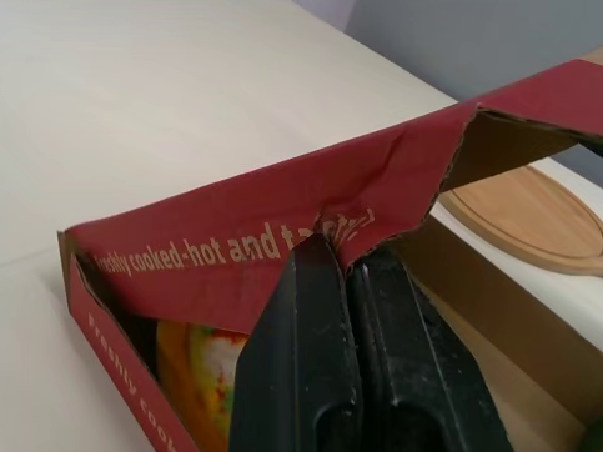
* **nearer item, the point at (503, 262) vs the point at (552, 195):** the point at (503, 262)
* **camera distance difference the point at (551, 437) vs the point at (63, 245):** 6.4 centimetres
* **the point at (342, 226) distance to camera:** 8.9 centimetres
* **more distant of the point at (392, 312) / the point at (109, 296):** the point at (109, 296)
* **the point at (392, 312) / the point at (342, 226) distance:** 2.4 centimetres
